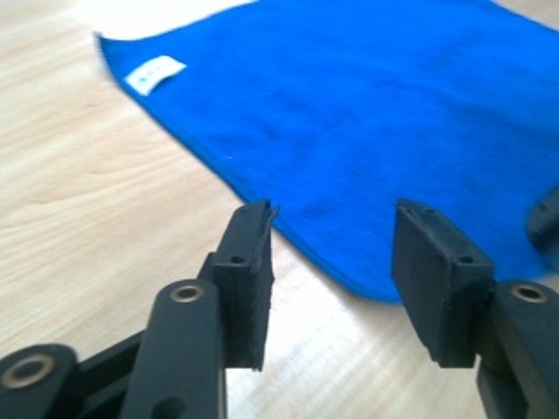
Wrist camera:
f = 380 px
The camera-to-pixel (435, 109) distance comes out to 23.8 centimetres.
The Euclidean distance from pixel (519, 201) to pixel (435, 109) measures 7.8 centimetres.
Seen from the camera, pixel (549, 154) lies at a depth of 21.6 centimetres.
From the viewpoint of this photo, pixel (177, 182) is 20.1 centimetres away.
